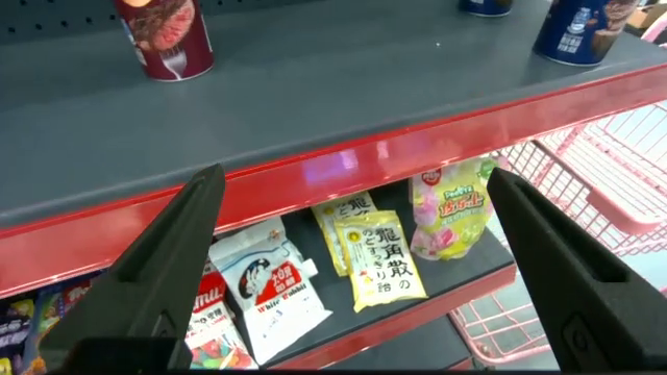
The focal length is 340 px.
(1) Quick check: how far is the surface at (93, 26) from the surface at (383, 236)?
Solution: 54.2 cm
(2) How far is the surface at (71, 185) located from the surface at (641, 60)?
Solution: 50.9 cm
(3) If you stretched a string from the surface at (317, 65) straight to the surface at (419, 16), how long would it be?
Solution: 19.0 cm
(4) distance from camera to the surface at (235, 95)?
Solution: 30.1 cm
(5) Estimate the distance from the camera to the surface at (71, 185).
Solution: 22.4 cm
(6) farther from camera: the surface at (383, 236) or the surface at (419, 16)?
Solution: the surface at (383, 236)
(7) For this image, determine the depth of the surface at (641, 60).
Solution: 33.8 cm
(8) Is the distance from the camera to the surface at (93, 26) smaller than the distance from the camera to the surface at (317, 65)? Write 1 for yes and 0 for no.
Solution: 0
